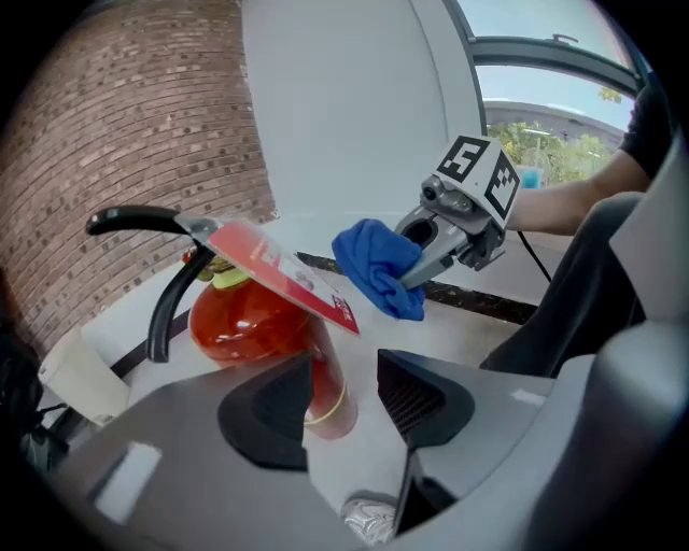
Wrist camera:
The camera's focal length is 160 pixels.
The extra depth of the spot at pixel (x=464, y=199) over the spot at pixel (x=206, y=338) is 3 centimeters.
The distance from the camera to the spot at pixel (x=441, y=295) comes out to 58 centimeters.
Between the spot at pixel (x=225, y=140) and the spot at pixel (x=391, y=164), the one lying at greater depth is the spot at pixel (x=225, y=140).
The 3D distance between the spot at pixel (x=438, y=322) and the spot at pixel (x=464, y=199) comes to 52 centimeters.
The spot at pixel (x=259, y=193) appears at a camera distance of 94 centimeters.
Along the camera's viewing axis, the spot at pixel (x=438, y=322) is 52 centimeters out.
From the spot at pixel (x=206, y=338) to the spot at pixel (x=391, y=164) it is 64 centimeters.
